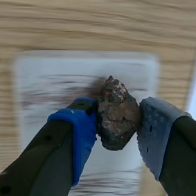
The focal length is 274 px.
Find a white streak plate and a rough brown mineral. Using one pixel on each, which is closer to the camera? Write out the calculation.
White streak plate: at (50, 80), depth ≈ 11.6 cm
Rough brown mineral: at (116, 114), depth ≈ 13.7 cm
Depths: 11.6 < 13.7
Closer: white streak plate
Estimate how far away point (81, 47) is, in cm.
12.0
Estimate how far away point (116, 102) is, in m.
0.136
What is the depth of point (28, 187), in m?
0.079
